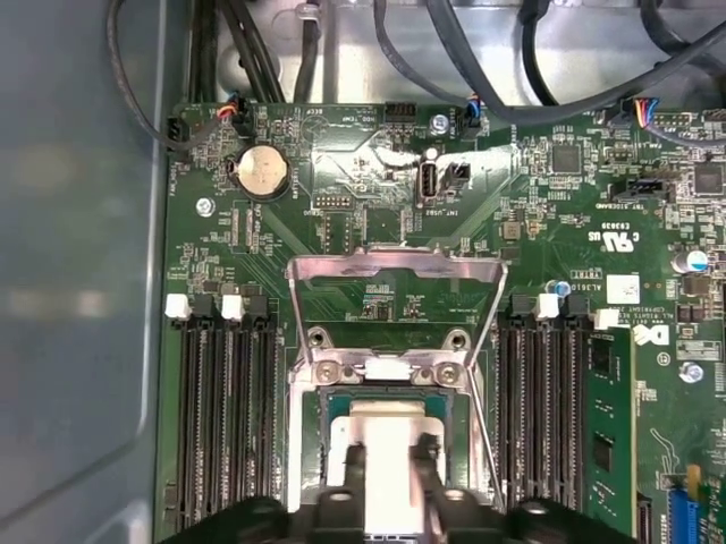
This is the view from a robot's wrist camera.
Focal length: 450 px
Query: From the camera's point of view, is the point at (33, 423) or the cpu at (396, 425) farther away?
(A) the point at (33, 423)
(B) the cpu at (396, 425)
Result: (B)
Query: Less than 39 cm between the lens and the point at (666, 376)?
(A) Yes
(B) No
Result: (A)
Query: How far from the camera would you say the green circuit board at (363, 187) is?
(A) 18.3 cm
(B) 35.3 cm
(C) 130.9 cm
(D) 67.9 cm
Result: (A)
